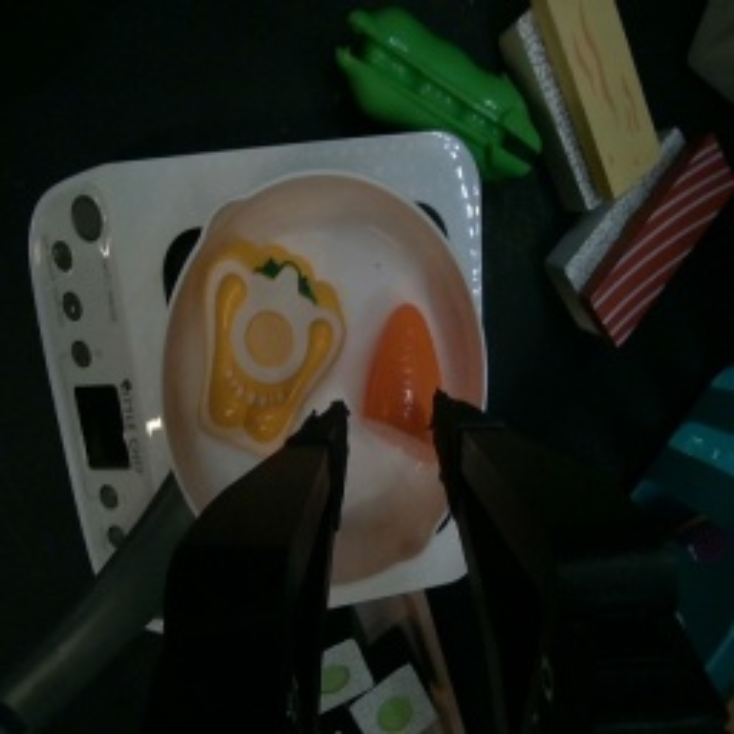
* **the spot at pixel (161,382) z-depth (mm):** 159
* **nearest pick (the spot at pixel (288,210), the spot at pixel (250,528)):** spot at pixel (250,528)
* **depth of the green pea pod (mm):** 176
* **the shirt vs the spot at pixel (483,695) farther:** not visible
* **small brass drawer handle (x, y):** no small brass drawer handle in this image
